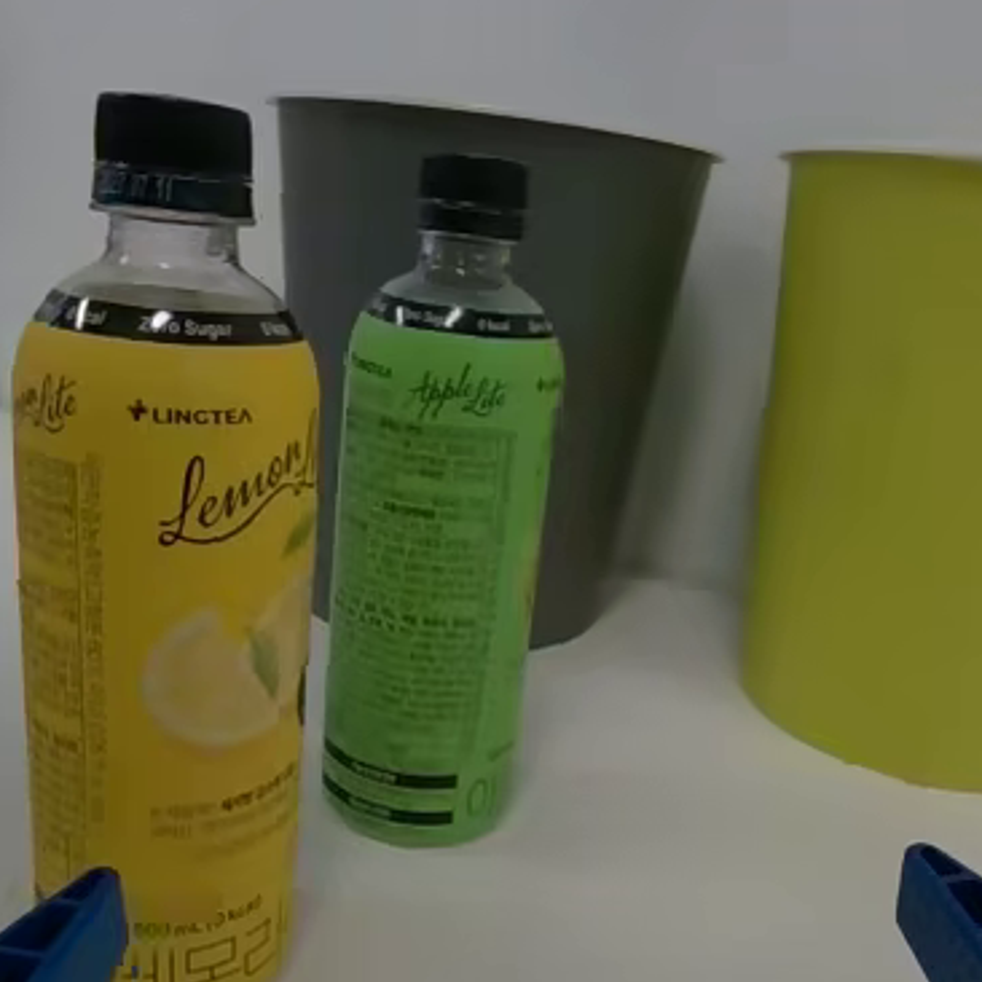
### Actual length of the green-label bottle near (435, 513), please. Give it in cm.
20.6 cm.

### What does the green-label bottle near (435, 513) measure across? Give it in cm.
Close to 6.2 cm.

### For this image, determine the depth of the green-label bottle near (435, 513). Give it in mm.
About 295 mm.

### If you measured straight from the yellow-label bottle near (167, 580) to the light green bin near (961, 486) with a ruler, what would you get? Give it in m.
Somewhere around 0.279 m.

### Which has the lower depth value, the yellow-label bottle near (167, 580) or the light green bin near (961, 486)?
Going with the yellow-label bottle.

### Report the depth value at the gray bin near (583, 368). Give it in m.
0.442 m from the camera.

